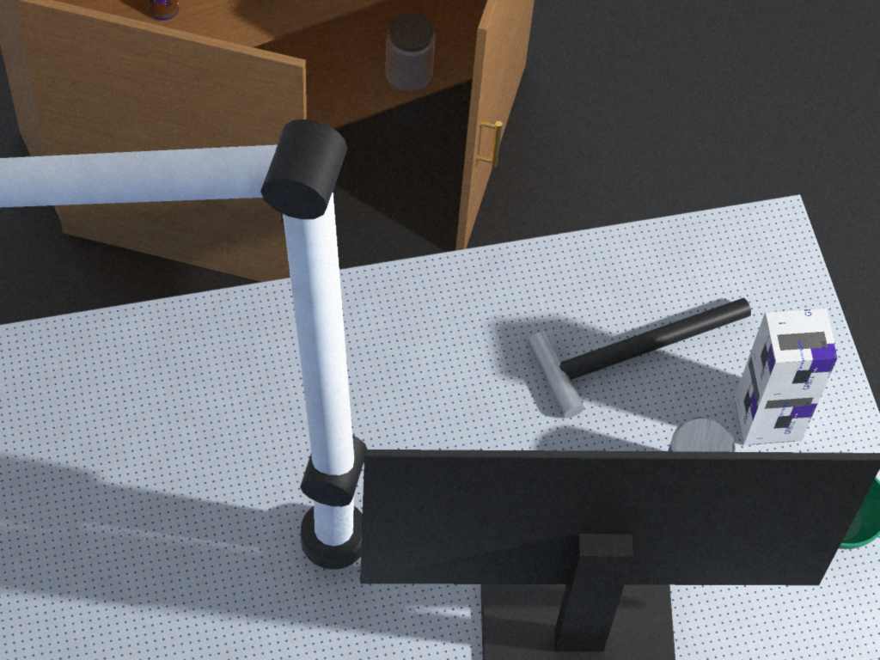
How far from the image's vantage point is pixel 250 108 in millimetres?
3150

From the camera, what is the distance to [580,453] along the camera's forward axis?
1.993 meters

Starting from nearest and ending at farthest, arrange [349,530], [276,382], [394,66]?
1. [349,530]
2. [276,382]
3. [394,66]

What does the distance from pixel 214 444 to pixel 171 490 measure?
7.7 centimetres

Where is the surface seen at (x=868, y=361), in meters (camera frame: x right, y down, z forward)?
(0.736, 0.054, 3.568)

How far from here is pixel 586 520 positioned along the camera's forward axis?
211.5 cm

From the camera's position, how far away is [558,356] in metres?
2.543

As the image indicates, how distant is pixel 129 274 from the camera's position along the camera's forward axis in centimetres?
358.6

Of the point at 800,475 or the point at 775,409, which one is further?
the point at 775,409

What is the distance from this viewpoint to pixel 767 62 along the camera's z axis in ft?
12.728

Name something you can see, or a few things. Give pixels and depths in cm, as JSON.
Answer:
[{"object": "hammer", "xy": [623, 351], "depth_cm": 254.6}]

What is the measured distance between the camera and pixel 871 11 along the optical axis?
395.1 cm

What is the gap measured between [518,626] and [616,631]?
0.112m

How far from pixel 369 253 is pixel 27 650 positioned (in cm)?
142.0

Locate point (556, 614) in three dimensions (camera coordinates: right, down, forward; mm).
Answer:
(134, 327, 2384)

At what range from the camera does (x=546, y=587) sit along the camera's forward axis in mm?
2400

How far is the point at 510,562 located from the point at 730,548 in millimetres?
233

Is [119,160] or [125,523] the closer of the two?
[119,160]
